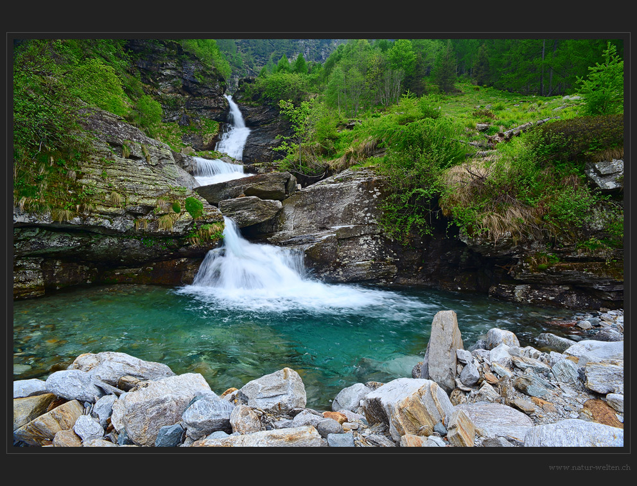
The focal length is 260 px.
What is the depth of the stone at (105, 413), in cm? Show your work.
Opposite edges: (115, 394), (103, 428)
Actual size ≈ 35.5 cm
Size in the image = sqrt((115 - 103)^2 + (428 - 394)^2) = 36 px
Depth = focal length * actual size / size in the image = 260 * 35.5 / 36 = 256.4 cm
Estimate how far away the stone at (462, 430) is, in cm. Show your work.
Opposite edges: (461, 409), (461, 447)
Actual size ≈ 30.1 cm
Size in the image = 447 - 409 = 38 px
Depth = focal length * actual size / size in the image = 260 * 30.1 / 38 = 205.9 cm
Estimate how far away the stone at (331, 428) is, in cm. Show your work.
Opposite edges: (317, 430), (340, 424)
Actual size ≈ 22.1 cm
Size in the image = sqrt((340 - 317)^2 + (430 - 424)^2) = 24 px
Depth = focal length * actual size / size in the image = 260 * 22.1 / 24 = 239.4 cm
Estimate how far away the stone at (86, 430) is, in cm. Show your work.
Opposite edges: (79, 416), (101, 438)
Actual size ≈ 28.4 cm
Size in the image = sqrt((101 - 79)^2 + (438 - 416)^2) = 31 px
Depth = focal length * actual size / size in the image = 260 * 28.4 / 31 = 238.2 cm
